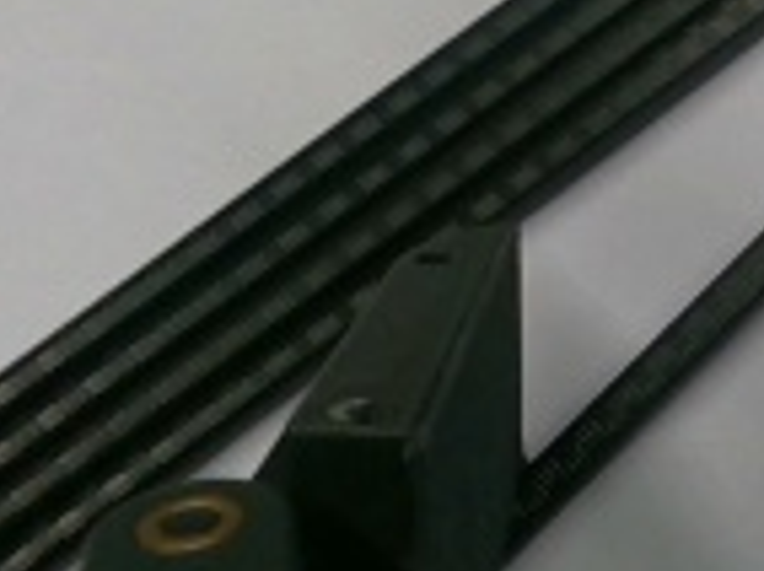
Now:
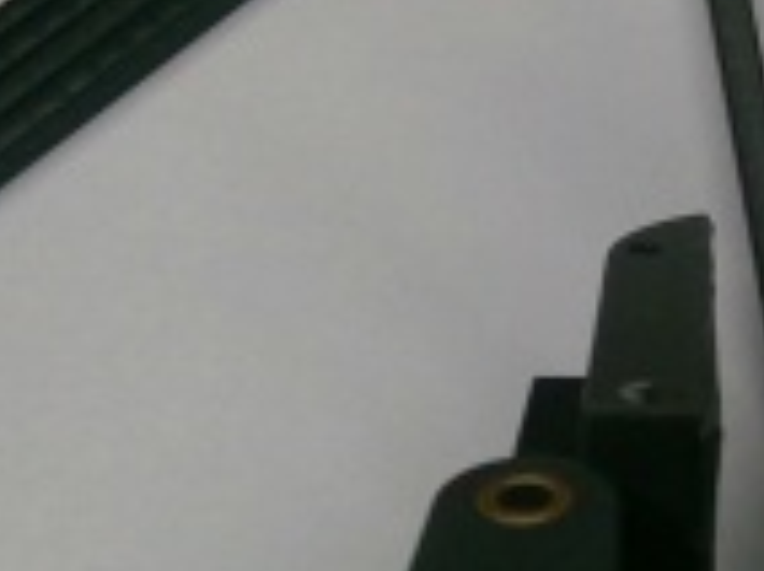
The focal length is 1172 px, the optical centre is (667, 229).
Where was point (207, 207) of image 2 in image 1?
out of view
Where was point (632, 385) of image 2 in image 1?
on the gripper
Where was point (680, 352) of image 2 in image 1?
on the gripper
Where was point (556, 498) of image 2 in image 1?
on the gripper
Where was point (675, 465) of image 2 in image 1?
on the gripper
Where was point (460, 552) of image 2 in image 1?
on the gripper
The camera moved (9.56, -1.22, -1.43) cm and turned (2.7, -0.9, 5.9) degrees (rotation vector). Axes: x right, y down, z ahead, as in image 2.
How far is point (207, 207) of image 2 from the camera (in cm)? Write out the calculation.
Match in image 1: out of view, so can't triangulate
Estimated depth ≈ 14.3 cm
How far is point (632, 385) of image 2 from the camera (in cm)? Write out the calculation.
Match in image 1: it moves with the camera, so can't triangulate
Estimated depth ≈ 7.6 cm
